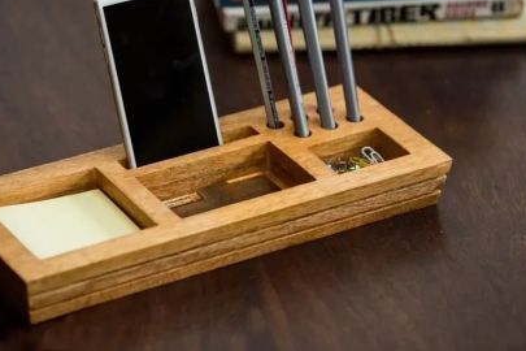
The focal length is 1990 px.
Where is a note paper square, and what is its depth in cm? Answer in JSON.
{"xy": [65, 222], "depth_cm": 126.8}
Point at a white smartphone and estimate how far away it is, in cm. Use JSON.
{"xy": [156, 64], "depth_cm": 132.6}
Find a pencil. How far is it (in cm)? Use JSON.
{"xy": [248, 7], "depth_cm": 134.5}
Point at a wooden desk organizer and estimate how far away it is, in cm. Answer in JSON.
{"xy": [208, 228], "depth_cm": 125.4}
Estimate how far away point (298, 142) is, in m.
1.359
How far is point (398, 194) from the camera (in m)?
1.333
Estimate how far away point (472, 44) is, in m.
1.603
